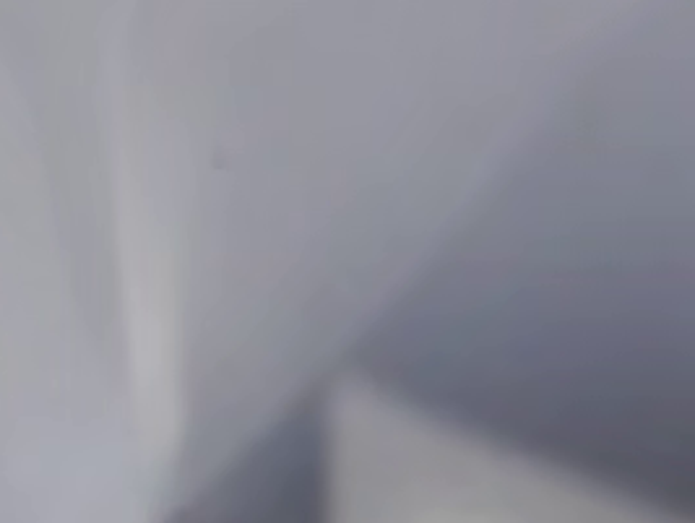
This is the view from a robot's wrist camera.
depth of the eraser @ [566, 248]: 8.8 centimeters
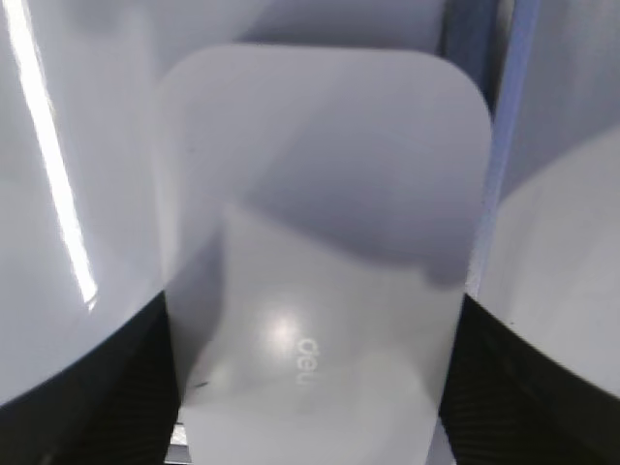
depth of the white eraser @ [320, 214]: 9.0 centimeters
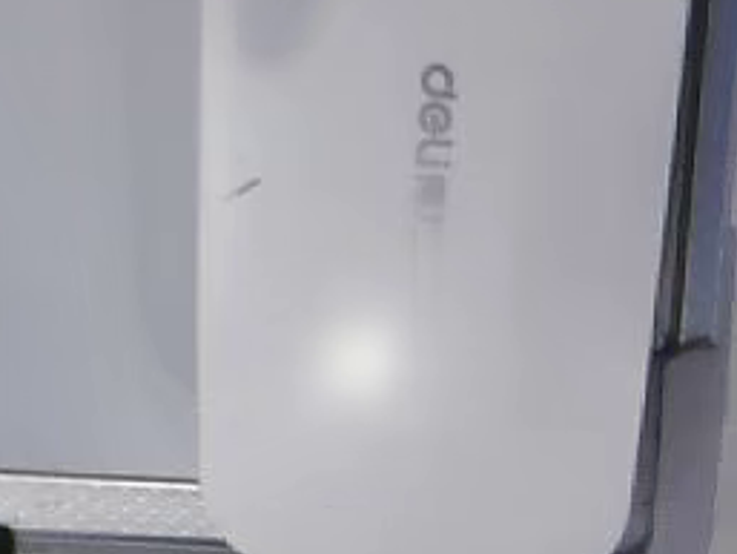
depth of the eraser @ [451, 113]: 18.2 centimeters
